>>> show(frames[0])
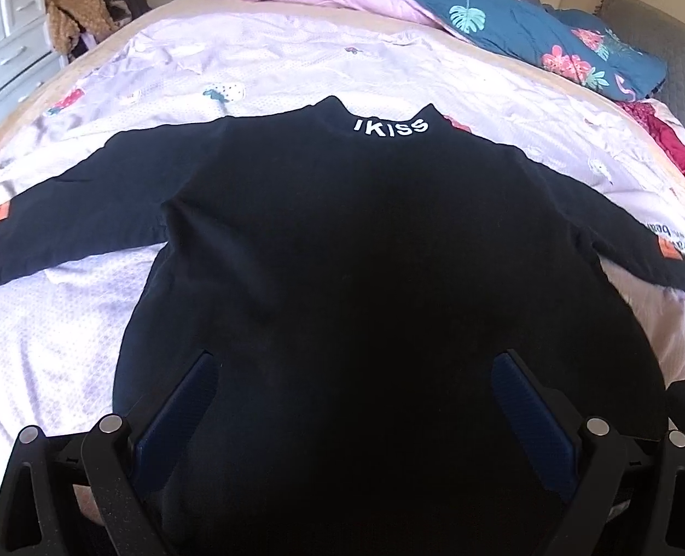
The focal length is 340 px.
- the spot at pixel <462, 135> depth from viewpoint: 37.5 centimetres
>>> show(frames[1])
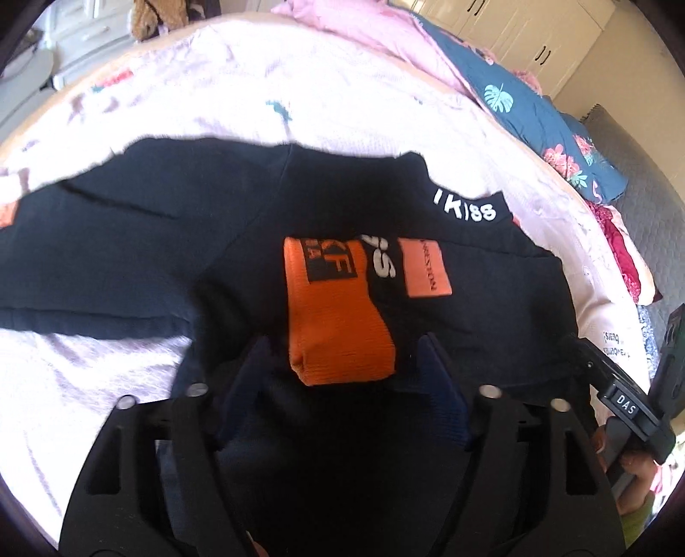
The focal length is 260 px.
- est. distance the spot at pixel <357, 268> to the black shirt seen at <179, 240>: 10.9 centimetres
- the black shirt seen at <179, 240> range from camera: 12.9 centimetres
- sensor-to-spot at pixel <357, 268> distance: 16.4 centimetres
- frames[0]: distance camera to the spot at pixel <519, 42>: 74.8 centimetres
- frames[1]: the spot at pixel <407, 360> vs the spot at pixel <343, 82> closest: The spot at pixel <407, 360>
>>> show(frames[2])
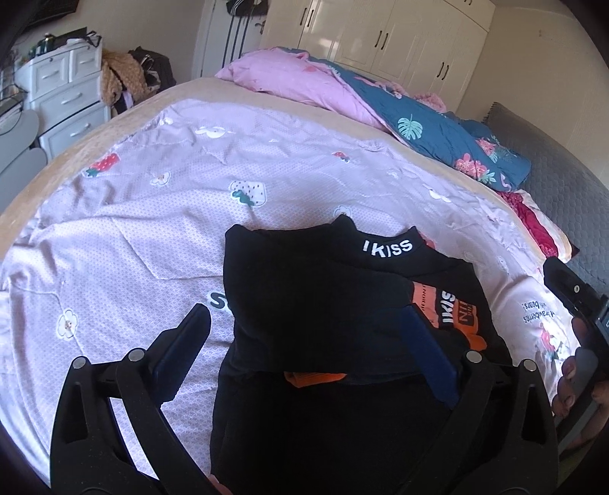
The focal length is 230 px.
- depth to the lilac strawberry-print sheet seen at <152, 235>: 23.5 centimetres
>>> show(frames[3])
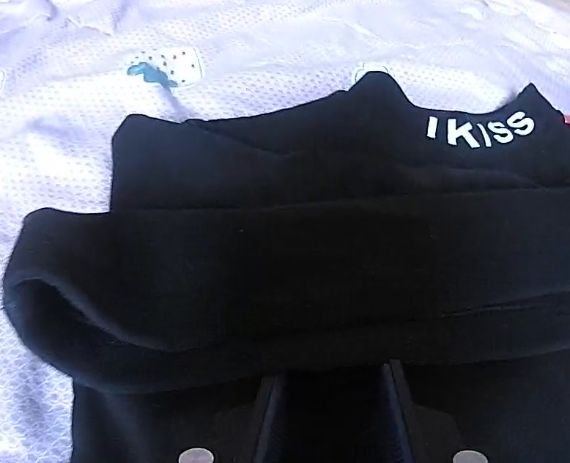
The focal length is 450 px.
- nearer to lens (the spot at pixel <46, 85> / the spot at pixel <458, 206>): The spot at pixel <458, 206>
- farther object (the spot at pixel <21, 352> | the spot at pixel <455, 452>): The spot at pixel <21, 352>
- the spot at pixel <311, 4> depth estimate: 40.6 centimetres
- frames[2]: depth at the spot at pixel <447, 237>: 42.9 centimetres
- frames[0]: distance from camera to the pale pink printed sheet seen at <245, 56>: 45.4 centimetres
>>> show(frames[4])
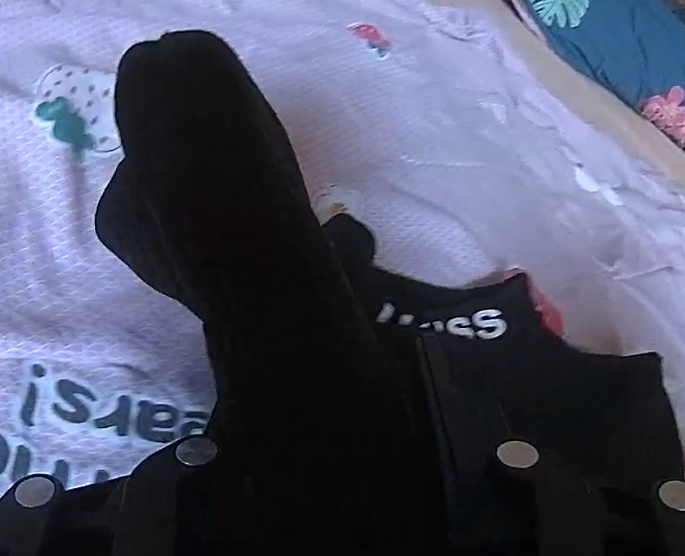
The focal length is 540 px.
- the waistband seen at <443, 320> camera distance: 30.2 centimetres
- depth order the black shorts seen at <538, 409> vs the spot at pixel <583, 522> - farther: The black shorts seen at <538, 409>
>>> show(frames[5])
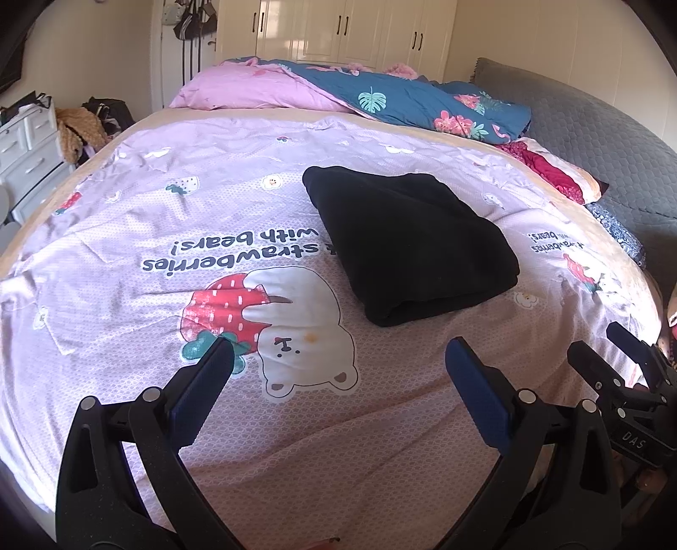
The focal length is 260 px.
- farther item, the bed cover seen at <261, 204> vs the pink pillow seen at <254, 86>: The pink pillow
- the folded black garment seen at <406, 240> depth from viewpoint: 24.5 centimetres
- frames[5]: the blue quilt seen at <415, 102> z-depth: 87.5 centimetres
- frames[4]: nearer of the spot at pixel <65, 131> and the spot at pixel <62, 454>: The spot at pixel <62, 454>
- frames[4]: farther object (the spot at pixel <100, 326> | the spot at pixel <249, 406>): The spot at pixel <100, 326>
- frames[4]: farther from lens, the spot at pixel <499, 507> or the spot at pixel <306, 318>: The spot at pixel <306, 318>
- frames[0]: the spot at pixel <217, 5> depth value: 78.9 centimetres
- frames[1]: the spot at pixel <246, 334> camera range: 12.0 centimetres
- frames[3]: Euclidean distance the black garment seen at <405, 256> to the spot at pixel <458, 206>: 3.4 centimetres
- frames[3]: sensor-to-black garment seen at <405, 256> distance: 15.0 centimetres
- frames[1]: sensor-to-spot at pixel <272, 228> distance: 15.7 centimetres
